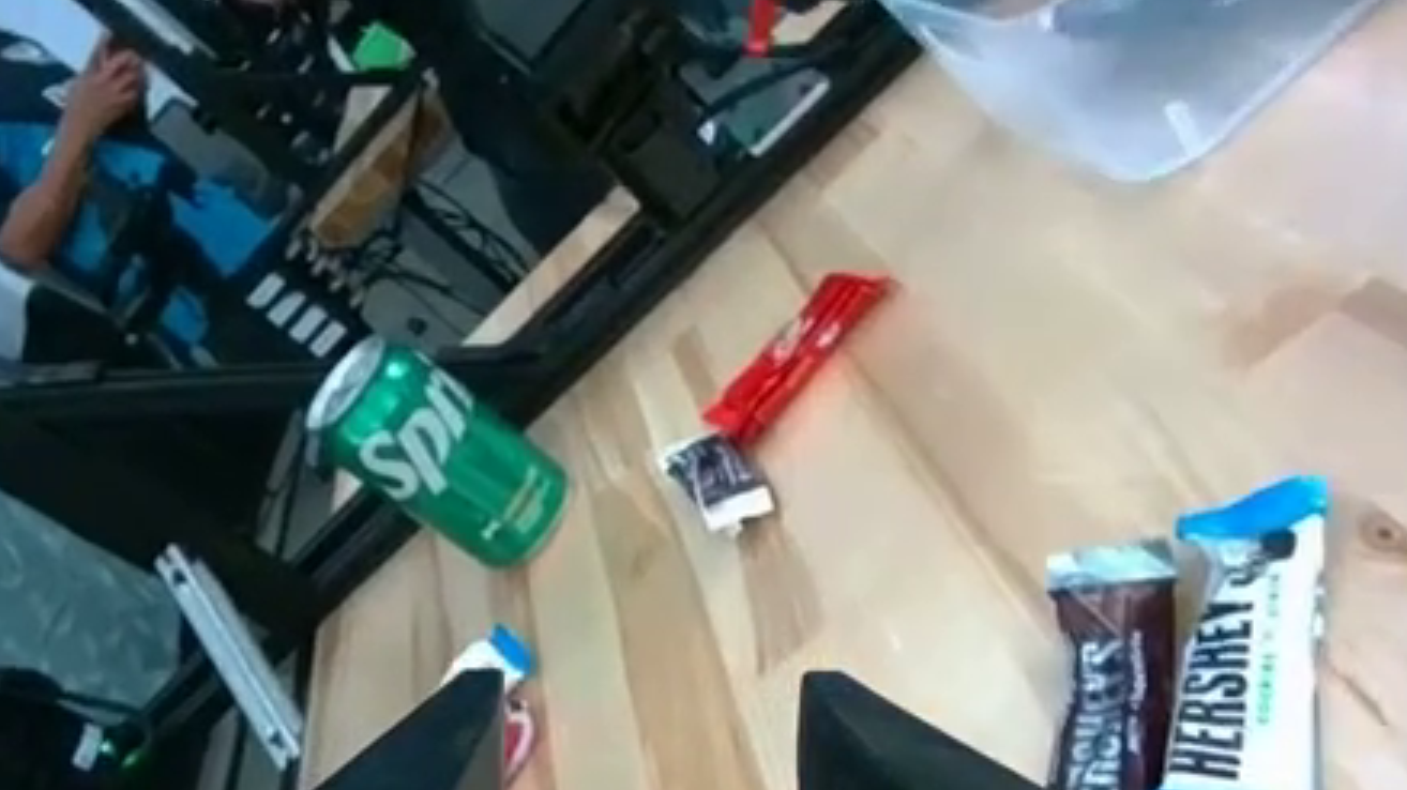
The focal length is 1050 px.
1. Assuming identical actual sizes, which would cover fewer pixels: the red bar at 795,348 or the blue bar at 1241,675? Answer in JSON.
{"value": "the red bar"}
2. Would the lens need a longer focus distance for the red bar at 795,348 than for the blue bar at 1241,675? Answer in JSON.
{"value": "yes"}
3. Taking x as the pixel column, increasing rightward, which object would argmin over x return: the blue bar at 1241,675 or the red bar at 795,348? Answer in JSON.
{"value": "the red bar"}
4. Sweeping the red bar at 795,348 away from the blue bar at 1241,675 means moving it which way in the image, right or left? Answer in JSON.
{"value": "left"}
